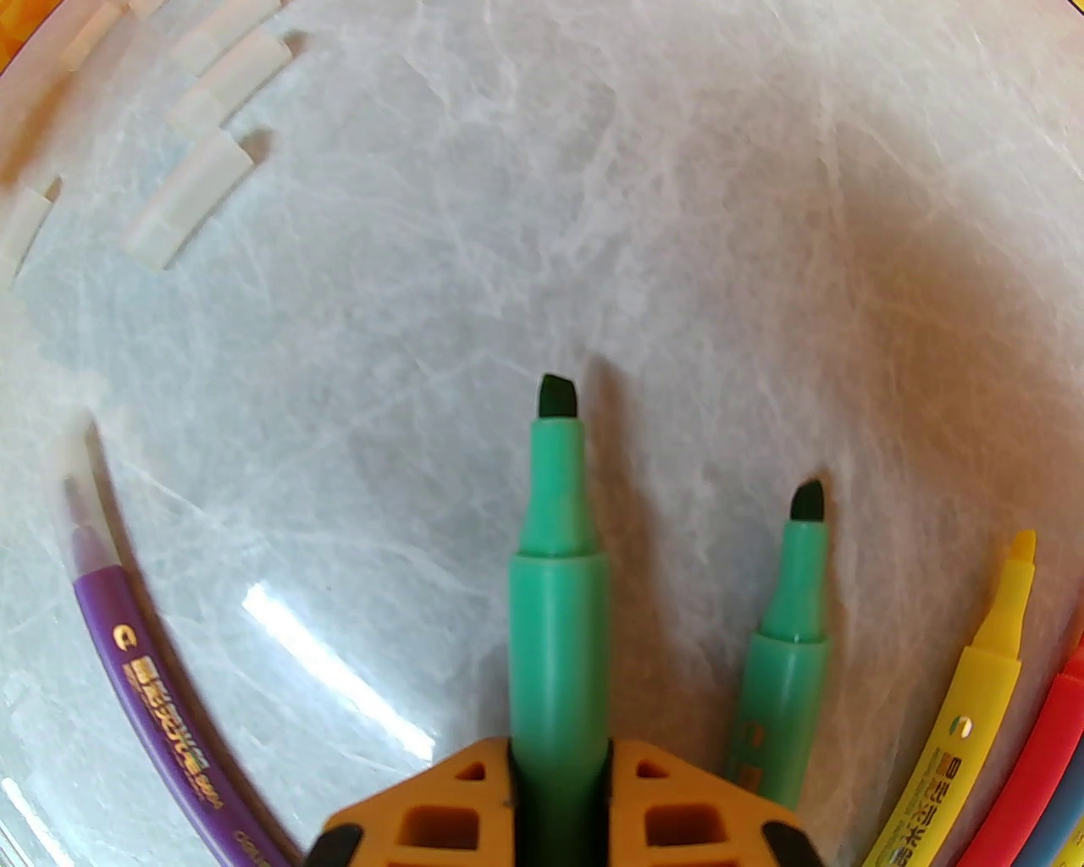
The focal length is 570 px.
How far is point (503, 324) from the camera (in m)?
0.102
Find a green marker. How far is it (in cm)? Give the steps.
Position in the image: (559, 573)
Edges: (510, 620), (608, 620)
Span in the image = 608 − 510 = 98 px
Physical span ≈ 1.4 cm
Distance from the camera = focal length × physical span ÷ span in the image = 570 × 1.4 ÷ 98 = 8.1 cm
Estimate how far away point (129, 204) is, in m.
0.112
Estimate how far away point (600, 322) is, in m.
0.101
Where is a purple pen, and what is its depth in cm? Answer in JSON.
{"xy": [137, 670], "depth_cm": 9.2}
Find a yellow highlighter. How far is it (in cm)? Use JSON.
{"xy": [984, 682], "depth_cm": 7.9}
